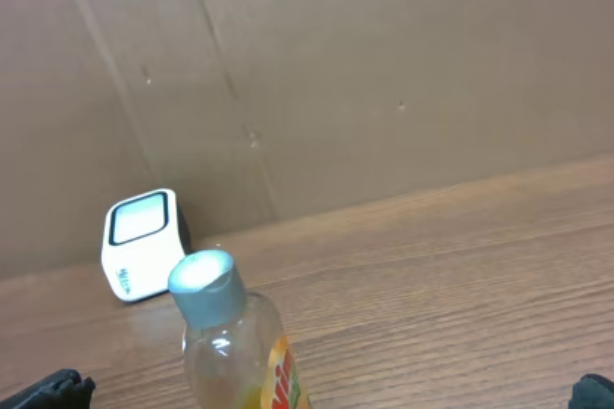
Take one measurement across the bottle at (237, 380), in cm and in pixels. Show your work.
Real size ≈ 4.8 cm
Opposite edges: (196, 397), (292, 359)
Size in the image = √((292 − 196)² + (397 − 359)²) = 103 px
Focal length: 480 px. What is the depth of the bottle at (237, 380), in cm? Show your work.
Distance = focal length × real size / size in the image = 480 × 4.8 / 103 = 22.4 cm
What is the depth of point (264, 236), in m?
0.628
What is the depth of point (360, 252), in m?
0.525
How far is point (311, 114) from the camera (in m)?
0.591
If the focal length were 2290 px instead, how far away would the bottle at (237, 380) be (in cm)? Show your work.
Distance = focal length × real size / size in the image = 2290 × 4.8 / 103 = 106.7 cm
